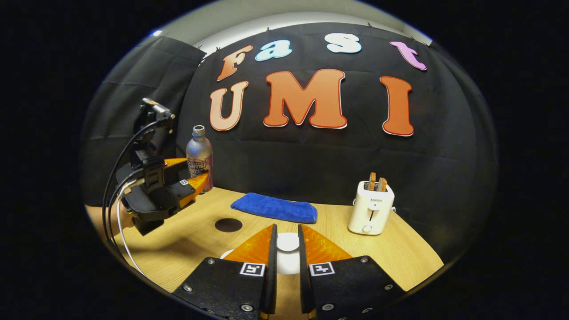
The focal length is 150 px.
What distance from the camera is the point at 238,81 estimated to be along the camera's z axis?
67.7cm

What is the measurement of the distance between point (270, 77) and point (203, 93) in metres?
0.586

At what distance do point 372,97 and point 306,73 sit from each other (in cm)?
31.5

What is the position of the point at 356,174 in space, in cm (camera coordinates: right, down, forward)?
(29.4, 5.4, 53.8)

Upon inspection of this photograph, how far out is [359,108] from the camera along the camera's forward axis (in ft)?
1.527

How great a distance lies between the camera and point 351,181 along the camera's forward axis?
1.817 ft

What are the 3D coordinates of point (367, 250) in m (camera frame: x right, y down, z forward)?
(0.221, 0.268, 0.265)

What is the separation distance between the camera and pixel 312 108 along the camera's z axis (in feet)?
1.788

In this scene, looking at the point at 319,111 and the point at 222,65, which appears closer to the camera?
the point at 319,111

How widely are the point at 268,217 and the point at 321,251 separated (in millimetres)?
459

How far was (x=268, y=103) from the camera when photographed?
0.622m

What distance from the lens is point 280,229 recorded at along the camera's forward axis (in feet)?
1.398

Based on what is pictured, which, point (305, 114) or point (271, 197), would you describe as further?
point (271, 197)

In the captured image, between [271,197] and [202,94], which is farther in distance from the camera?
[202,94]

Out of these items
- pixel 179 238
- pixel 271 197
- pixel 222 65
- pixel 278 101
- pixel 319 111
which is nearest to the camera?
pixel 179 238

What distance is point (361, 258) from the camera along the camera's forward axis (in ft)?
0.209

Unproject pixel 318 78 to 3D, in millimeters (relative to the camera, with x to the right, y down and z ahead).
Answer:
(143, -422, 501)

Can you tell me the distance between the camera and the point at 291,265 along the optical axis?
83mm

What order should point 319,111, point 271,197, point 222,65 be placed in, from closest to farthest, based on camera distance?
point 319,111
point 271,197
point 222,65

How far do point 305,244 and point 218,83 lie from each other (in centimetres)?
106.4

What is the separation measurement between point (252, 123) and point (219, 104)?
0.319 m

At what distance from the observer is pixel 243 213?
20.92 inches

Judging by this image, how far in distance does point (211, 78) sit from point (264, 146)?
0.786 meters
